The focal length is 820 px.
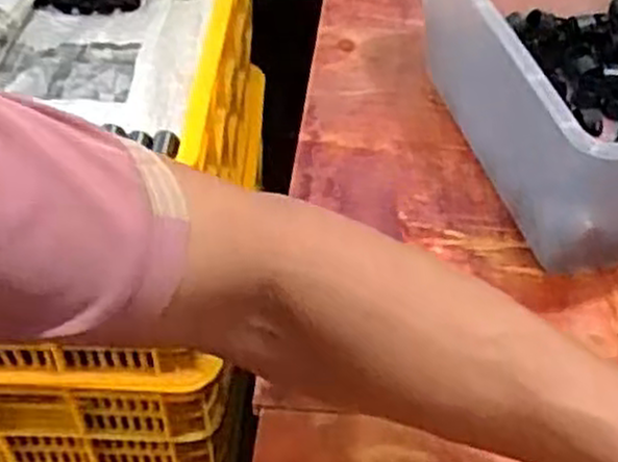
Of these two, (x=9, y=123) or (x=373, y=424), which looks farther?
(x=373, y=424)

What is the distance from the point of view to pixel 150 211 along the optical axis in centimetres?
30.1

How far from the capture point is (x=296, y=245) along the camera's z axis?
0.34m

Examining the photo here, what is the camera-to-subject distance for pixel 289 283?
331mm

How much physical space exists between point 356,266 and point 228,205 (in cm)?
5.7

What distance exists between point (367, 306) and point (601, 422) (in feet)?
0.37

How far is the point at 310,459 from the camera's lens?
1.504 feet

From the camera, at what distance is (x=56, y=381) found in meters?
0.89

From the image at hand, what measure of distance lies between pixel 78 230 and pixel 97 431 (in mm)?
752

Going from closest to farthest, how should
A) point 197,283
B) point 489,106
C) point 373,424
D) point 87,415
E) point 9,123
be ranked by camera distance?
1. point 9,123
2. point 197,283
3. point 373,424
4. point 489,106
5. point 87,415

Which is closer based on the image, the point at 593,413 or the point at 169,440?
the point at 593,413

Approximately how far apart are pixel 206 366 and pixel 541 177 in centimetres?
49.7

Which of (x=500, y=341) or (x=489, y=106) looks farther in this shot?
(x=489, y=106)

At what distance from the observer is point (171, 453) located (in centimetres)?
100.5

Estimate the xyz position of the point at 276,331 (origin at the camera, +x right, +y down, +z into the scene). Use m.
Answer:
(-0.013, 0.042, 0.343)

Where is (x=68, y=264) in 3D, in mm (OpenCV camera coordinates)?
(-77, 11, 279)

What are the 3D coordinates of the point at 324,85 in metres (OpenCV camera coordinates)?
(0.014, -0.122, 0.694)

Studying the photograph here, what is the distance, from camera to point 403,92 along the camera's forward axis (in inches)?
26.92

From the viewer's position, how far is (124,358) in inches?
34.64

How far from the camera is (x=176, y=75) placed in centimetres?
98.1

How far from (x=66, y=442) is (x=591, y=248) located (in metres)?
0.71

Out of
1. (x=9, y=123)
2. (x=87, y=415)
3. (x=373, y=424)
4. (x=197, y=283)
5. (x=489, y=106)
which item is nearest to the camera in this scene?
(x=9, y=123)

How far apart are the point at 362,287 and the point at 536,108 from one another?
19.4 centimetres
